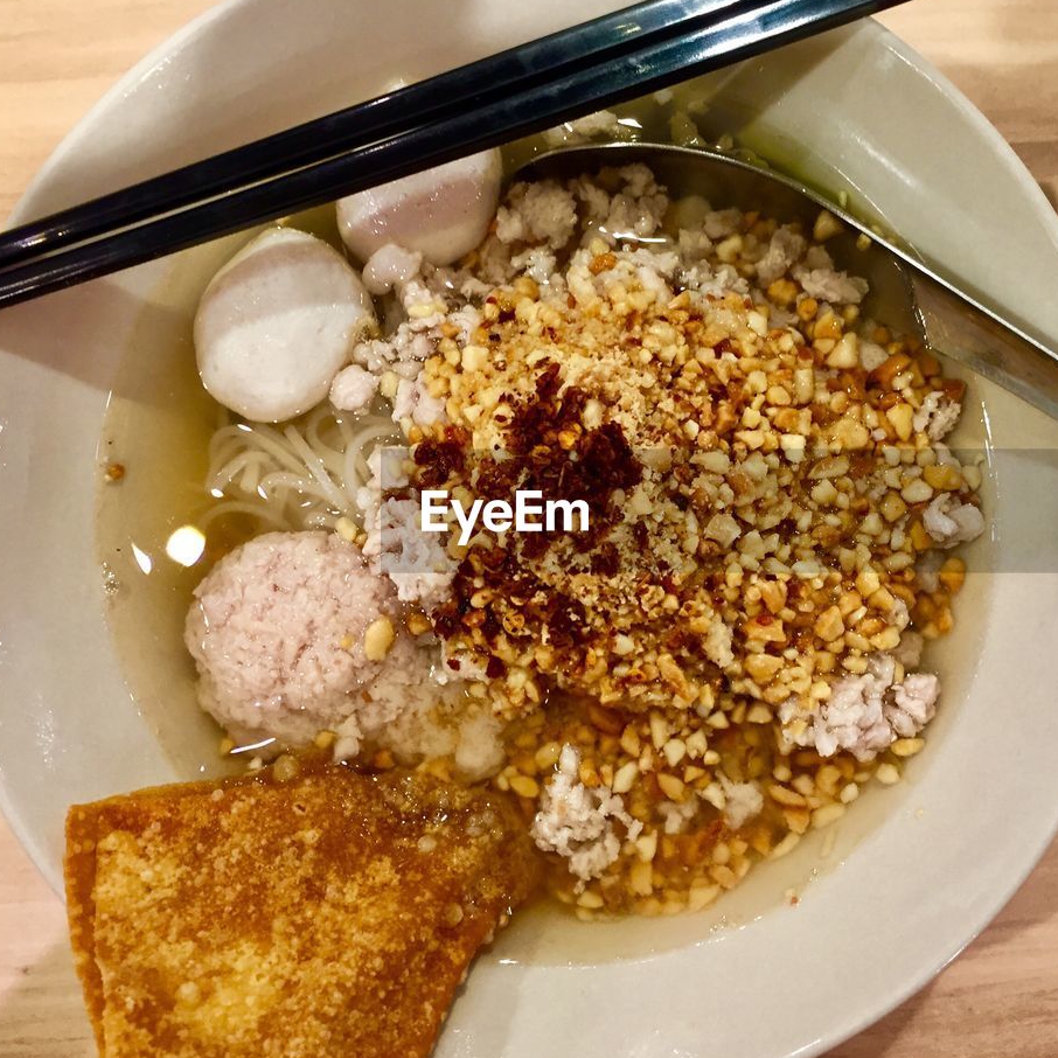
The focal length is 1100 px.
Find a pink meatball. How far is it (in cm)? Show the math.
Location: (287, 637)
Edges: (232, 738), (341, 537)
Span in the image = sqrt((341 - 232)**2 + (738 - 537)**2) = 229 px
Actual span ~ 3.8 cm
Distance = focal length * actual span / span in the image = 1100 * 3.8 / 229 = 18.3 cm
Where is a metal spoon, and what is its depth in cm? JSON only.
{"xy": [942, 321], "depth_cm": 18.0}
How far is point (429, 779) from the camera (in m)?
0.188
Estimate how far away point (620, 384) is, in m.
0.172
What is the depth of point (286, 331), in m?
0.187
